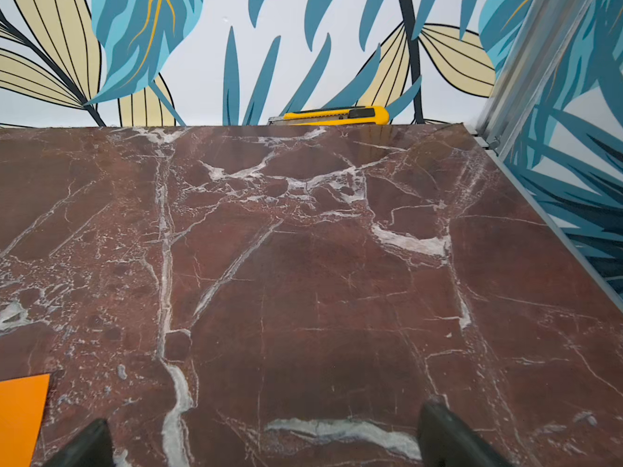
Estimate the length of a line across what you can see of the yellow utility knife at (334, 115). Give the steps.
Real size: about 15.1 cm
Edge pixels: (274, 116), (388, 115)
Size in the image = sqrt((388 - 274)^2 + (116 - 115)^2) = 114 px
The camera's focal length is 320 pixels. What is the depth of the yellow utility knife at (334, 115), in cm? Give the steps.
Distance = focal length * real size / size in the image = 320 * 15.1 / 114 = 42.4 cm
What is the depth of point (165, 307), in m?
0.231
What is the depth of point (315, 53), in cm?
38.4
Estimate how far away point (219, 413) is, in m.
0.184
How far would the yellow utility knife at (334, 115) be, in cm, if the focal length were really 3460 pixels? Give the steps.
Distance = focal length * real size / size in the image = 3460 * 15.1 / 114 = 458.3 cm
